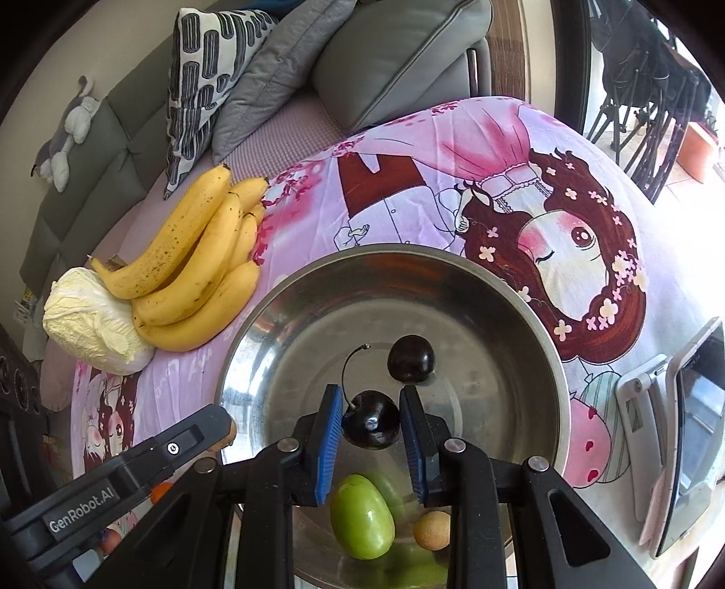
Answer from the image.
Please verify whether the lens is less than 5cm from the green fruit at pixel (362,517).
Nope
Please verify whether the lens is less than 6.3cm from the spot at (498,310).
Nope
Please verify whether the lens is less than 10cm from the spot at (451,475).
Yep
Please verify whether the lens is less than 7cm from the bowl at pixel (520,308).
Nope
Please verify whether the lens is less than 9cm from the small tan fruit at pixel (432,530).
Nope
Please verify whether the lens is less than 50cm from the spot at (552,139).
Yep
